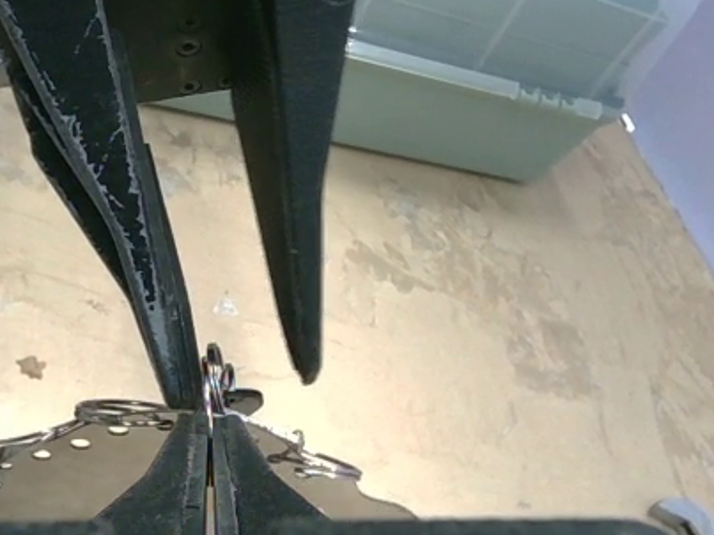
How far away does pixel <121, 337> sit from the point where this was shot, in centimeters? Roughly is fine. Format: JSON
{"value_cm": 46}
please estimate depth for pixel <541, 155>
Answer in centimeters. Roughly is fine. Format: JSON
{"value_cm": 72}
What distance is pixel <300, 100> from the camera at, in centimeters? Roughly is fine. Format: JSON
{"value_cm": 14}
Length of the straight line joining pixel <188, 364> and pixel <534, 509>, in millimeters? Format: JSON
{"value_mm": 435}
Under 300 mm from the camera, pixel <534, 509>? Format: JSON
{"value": false}
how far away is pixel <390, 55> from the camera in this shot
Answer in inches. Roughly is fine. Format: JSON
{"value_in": 23}
